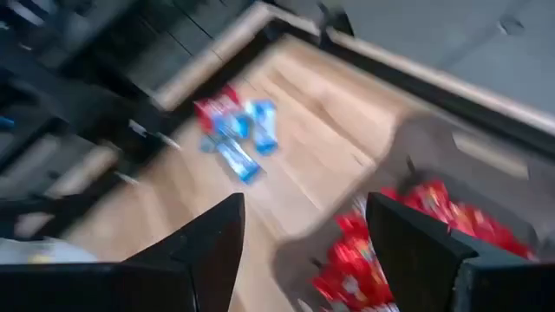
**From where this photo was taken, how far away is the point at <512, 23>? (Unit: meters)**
approximately 1.335 m

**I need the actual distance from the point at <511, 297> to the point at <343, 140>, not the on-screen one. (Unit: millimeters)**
approximately 328 mm

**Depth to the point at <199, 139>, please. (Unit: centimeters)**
approximately 51.3 cm

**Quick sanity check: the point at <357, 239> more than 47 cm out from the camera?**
no

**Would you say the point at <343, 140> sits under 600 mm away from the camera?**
yes

